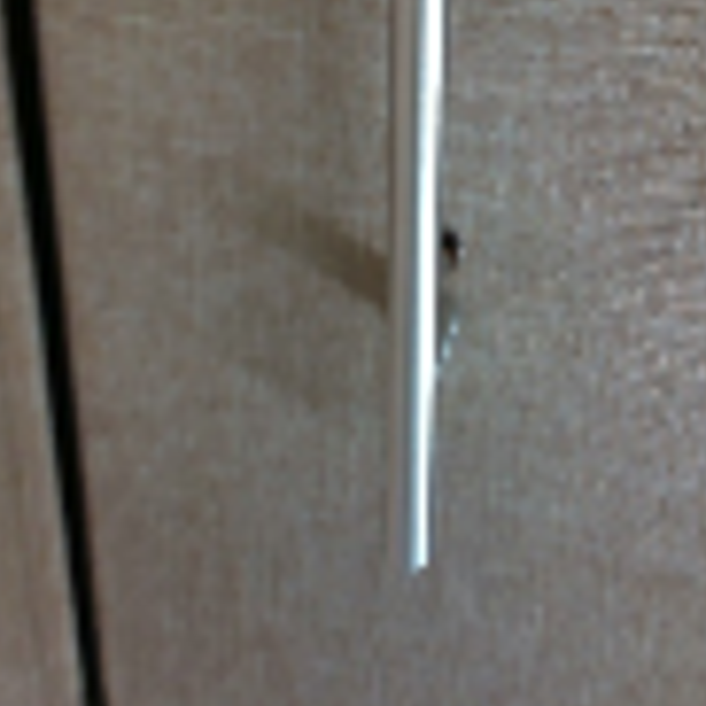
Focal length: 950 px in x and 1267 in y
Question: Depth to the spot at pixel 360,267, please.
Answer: 232 millimeters

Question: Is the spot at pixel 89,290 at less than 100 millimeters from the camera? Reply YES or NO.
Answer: NO

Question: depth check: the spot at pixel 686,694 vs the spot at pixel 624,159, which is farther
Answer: the spot at pixel 686,694

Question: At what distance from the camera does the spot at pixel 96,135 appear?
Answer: 237 millimeters

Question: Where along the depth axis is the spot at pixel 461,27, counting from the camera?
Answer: 208 millimeters

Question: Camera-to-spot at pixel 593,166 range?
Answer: 213 millimeters

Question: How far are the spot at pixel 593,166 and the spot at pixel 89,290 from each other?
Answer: 129 millimeters

